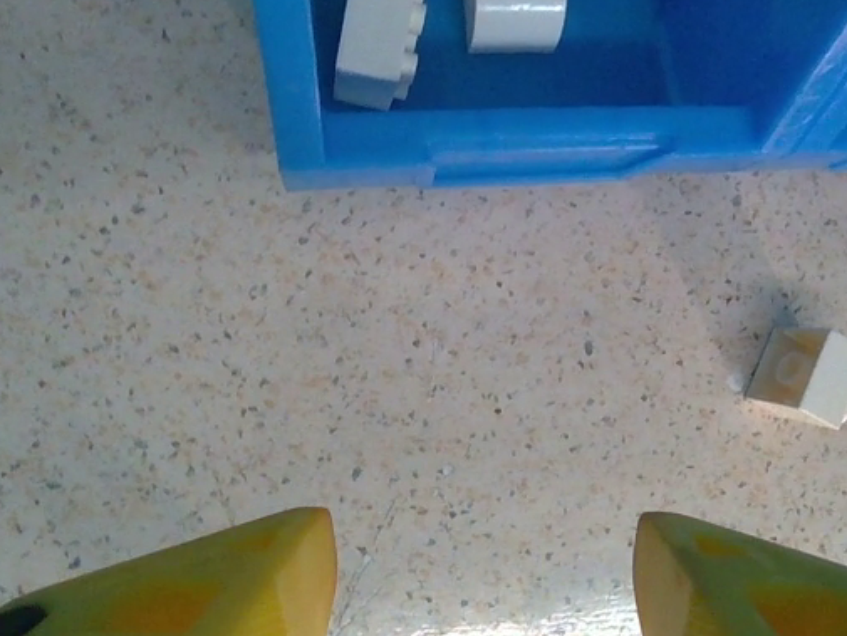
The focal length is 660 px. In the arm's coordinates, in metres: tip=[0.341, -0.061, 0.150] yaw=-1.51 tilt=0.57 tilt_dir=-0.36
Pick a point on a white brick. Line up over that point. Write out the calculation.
White brick: at (805, 373)
Where the gripper would land: (386, 421)
Offset right in the picture: about 0.145 m
Offset up in the picture: about 0.016 m
Picture right, in the arm's axes = (cos(yaw), sin(yaw)) = (cos(-1.51), sin(-1.51)) = (0.061, -0.998)
Picture up, in the arm's axes = (-sin(yaw), cos(yaw)) = (0.998, 0.061)
Move = offset right * picture right + offset up * picture up = 0.145 * (0.061, -0.998) + 0.016 * (0.998, 0.061) = (0.025, -0.144) m
Goal = tip + move = (0.341, -0.061) + (0.025, -0.144) = (0.366, -0.205) m
Distance to move = sqrt(0.025^2 + (-0.144)^2) = 0.146 m
Lined up before moving (within 0.02 m)? 0.146 >= 0.02, so no
